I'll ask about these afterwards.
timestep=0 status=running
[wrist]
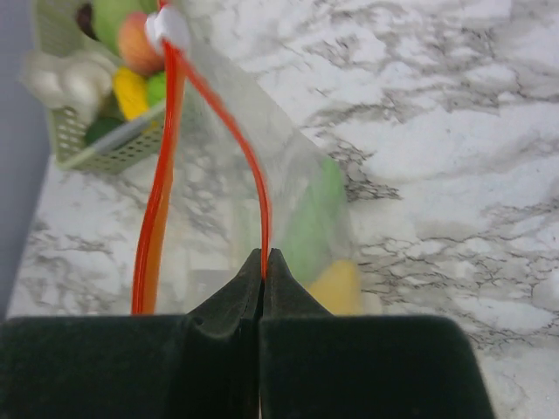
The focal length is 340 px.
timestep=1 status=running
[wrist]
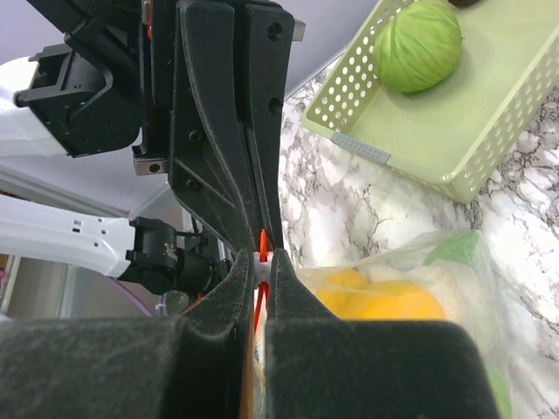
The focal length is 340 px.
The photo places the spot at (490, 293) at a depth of 283 mm.
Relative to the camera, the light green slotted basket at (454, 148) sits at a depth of 374 mm.
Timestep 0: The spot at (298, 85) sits 413 mm from the camera.
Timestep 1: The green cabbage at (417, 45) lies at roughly 360 mm from the camera.
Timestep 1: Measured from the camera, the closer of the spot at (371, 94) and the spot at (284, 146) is the spot at (371, 94).
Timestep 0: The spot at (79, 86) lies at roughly 428 mm from the camera.
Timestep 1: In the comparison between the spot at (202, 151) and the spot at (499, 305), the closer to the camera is the spot at (202, 151).
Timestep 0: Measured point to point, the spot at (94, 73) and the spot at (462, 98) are 449 mm apart.
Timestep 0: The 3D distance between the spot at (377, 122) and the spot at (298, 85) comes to 109 mm.
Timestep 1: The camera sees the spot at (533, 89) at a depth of 297 mm.
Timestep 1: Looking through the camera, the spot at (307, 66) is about 608 mm away.
